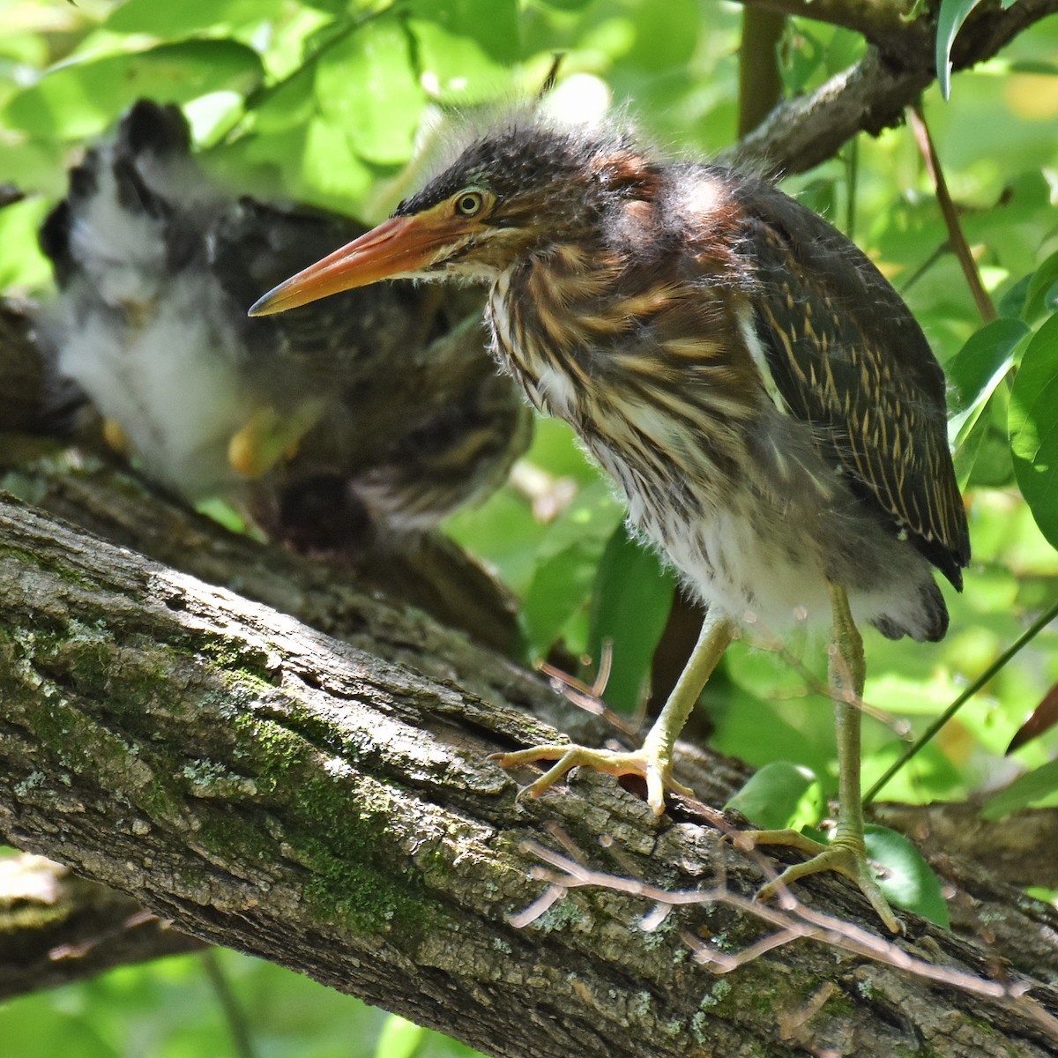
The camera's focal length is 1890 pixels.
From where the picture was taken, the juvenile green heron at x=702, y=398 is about 19.1 in away.
